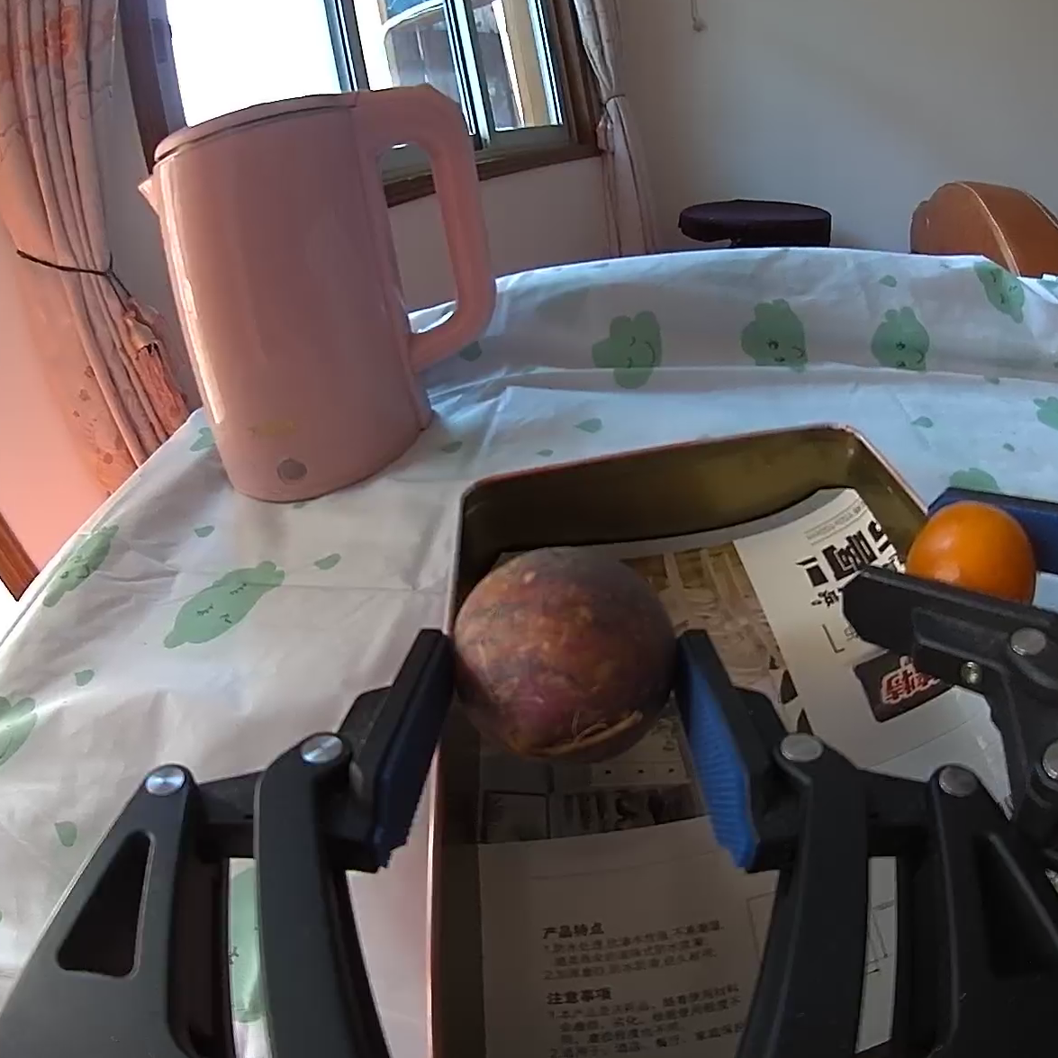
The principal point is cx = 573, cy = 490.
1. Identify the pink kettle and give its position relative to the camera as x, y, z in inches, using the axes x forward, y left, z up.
(8.2, 5.5, 5.7)
